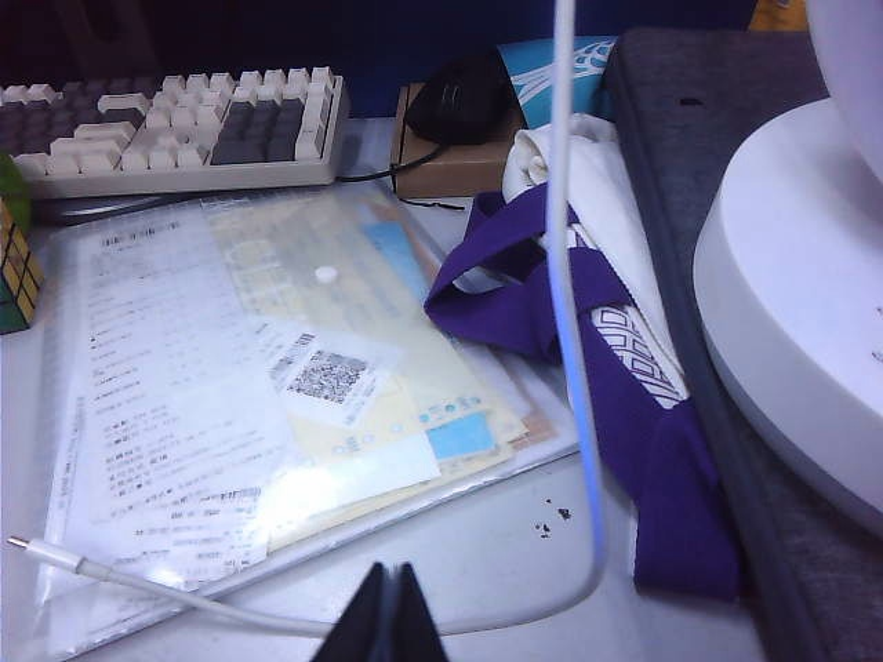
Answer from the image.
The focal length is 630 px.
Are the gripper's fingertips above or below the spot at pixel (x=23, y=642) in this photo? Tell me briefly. The gripper's fingertips appear above the spot at pixel (x=23, y=642) in the photo.
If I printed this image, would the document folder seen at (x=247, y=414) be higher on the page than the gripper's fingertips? Yes.
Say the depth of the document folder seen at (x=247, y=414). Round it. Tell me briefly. I'd estimate 11 in.
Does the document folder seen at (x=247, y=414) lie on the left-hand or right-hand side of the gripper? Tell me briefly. Left.
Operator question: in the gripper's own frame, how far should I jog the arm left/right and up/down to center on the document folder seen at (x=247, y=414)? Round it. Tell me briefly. You'd move 3 in left and 4 in down.
